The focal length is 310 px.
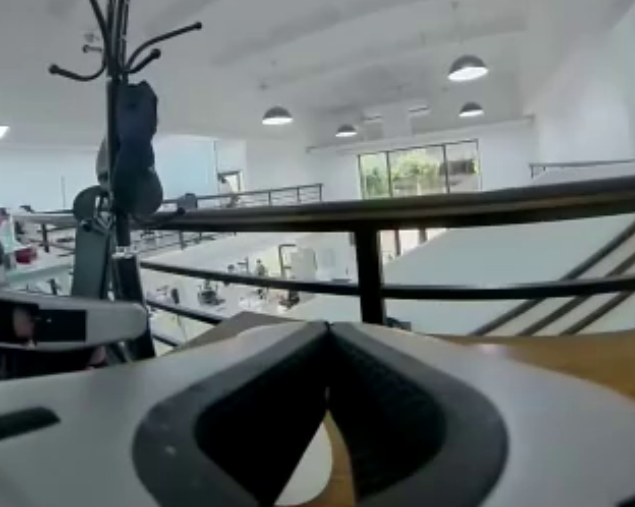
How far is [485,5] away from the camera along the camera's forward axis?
2946 mm

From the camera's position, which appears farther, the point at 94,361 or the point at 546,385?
the point at 94,361

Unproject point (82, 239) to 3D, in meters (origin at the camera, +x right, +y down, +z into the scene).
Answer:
(-0.973, -0.014, 1.119)

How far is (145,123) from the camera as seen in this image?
0.52 metres

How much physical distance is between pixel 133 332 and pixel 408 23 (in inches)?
193.44

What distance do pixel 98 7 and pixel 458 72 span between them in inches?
150.84

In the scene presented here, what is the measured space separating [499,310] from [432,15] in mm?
3967

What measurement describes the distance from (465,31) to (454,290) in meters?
4.83

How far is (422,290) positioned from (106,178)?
780 millimetres

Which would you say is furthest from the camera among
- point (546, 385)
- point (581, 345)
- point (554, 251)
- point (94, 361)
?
point (554, 251)

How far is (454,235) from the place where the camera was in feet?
6.55

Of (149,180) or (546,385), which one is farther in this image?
(149,180)

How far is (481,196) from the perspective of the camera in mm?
615

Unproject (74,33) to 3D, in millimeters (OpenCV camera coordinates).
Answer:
(-3271, -2642, 2721)

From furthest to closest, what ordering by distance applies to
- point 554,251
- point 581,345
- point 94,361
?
point 554,251 → point 581,345 → point 94,361

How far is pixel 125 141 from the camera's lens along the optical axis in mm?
504

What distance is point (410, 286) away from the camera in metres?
0.78

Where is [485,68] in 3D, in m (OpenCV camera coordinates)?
(2.044, -2.127, 2.928)

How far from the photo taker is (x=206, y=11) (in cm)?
310.4

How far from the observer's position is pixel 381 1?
122.29 inches

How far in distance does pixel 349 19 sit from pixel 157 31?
9.151 feet

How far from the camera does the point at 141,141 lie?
0.52 m
